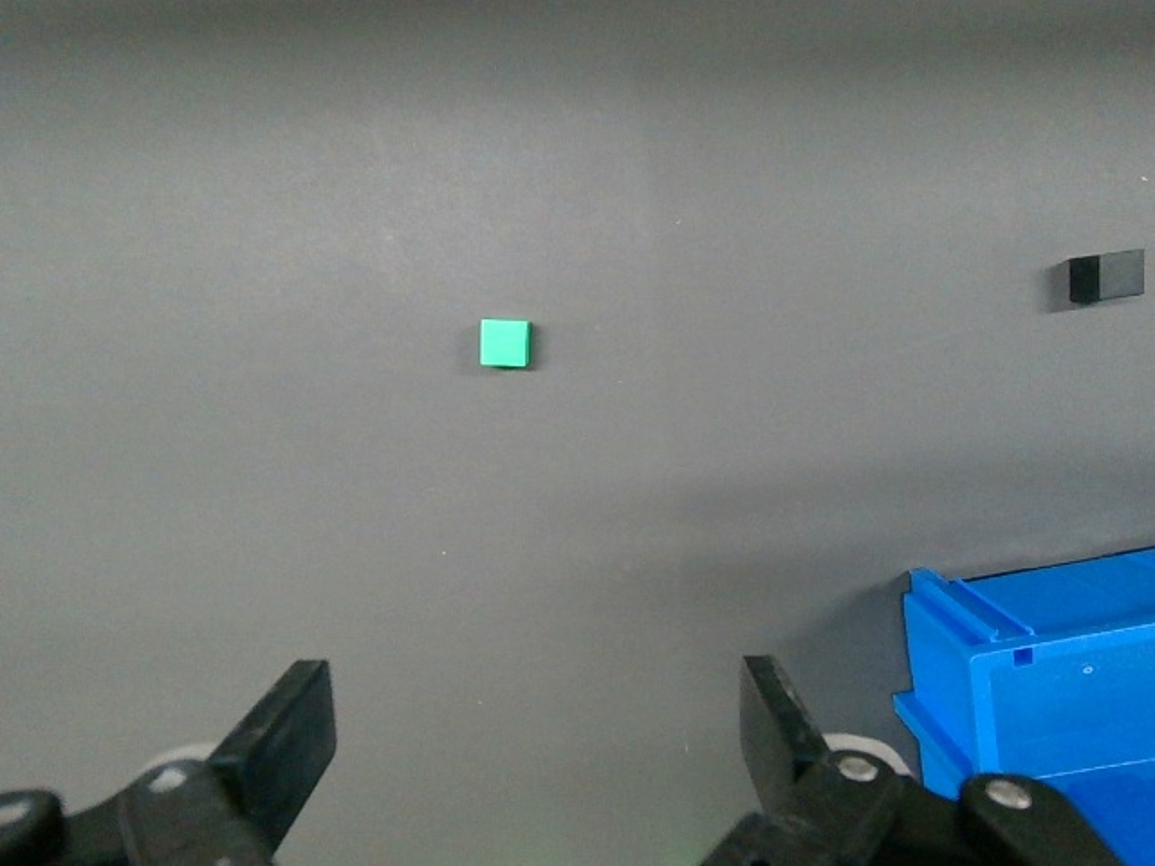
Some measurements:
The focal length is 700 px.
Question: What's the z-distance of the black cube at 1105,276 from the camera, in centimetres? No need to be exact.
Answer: The black cube at 1105,276 appears at a camera distance of 56 cm.

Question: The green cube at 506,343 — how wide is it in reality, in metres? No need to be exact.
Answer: The span of the green cube at 506,343 from edge to edge is 0.04 m.

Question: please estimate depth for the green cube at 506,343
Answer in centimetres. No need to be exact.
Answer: The depth of the green cube at 506,343 is 56 cm.

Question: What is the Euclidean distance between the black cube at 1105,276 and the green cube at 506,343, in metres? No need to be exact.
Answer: Between the black cube at 1105,276 and the green cube at 506,343, the distance is 0.49 m.

